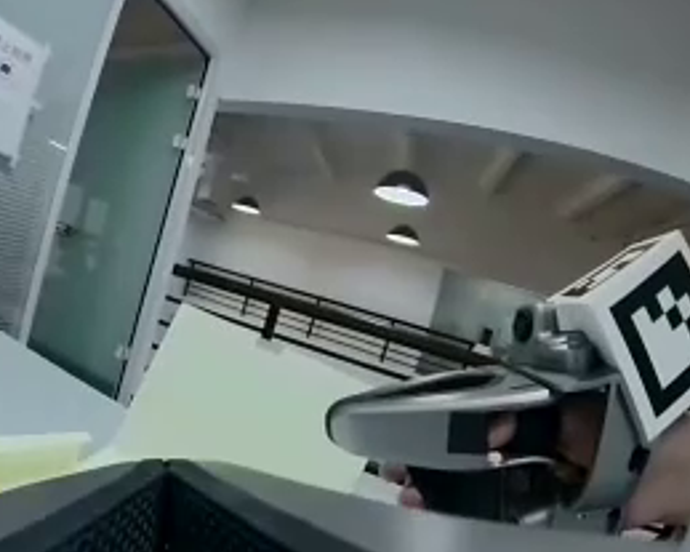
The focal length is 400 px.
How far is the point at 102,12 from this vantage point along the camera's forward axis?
1274 mm

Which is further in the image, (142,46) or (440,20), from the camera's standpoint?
(440,20)

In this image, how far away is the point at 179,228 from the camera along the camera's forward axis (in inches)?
88.16

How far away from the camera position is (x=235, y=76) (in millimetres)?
2383

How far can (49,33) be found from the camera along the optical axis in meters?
1.054

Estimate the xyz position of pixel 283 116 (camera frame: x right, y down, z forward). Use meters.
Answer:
(-0.337, -1.014, 2.480)

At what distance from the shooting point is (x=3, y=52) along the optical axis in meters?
0.890

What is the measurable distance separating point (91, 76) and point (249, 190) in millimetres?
3691

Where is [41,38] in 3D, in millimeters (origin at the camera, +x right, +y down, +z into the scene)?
(-996, -894, 1023)

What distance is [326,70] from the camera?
2.299m

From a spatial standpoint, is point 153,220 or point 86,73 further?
point 153,220

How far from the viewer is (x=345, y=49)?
7.531 ft

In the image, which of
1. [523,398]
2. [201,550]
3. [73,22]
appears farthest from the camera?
[73,22]

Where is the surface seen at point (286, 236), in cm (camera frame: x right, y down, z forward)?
(-74.4, -52.6, 533.5)

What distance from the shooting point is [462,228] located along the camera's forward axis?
5.567 m

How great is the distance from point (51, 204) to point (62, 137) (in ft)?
0.921

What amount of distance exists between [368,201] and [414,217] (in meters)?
0.747

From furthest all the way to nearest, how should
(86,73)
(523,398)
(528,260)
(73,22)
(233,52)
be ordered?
(528,260) > (233,52) > (86,73) > (73,22) > (523,398)

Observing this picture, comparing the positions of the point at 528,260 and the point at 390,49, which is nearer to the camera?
the point at 390,49

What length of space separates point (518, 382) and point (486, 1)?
264.9cm

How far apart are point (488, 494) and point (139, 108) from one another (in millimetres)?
2282

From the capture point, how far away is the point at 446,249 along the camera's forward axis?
557.2cm

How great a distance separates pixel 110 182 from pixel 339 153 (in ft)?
11.064
